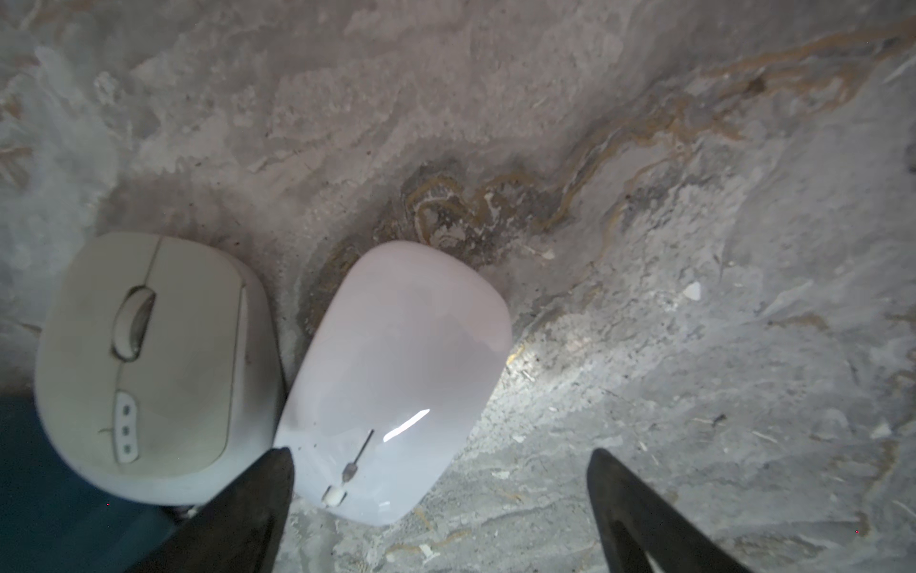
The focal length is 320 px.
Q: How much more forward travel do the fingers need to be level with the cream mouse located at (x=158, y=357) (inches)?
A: 0.3 inches from the fingertips.
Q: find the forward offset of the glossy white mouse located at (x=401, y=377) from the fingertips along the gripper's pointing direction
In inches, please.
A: Around 0.3 inches to go.
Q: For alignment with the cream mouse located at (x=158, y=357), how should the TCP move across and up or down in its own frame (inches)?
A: Move 3.2 inches left and 1.2 inches up.
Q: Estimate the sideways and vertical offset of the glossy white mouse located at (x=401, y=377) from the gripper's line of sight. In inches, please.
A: Shift it 0.5 inches left and 0.9 inches up.
